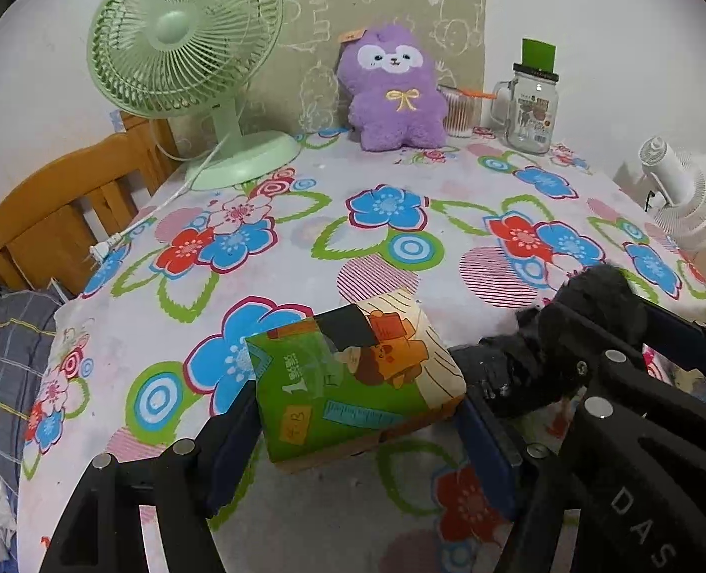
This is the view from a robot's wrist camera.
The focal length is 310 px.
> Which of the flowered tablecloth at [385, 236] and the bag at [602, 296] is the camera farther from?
That would be the flowered tablecloth.
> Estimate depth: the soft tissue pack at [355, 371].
Estimated at 10.2 cm.
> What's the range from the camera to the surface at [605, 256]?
Its depth is about 21.2 cm.
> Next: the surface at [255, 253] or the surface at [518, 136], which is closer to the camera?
It looks like the surface at [255, 253] is nearer.
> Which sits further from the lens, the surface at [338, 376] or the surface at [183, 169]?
The surface at [183, 169] is further away.
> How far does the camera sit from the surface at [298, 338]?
About 11.3 cm.
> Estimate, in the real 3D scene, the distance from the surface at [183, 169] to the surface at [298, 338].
roughly 46.0 cm
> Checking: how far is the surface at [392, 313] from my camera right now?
Looks like 11.9 cm.
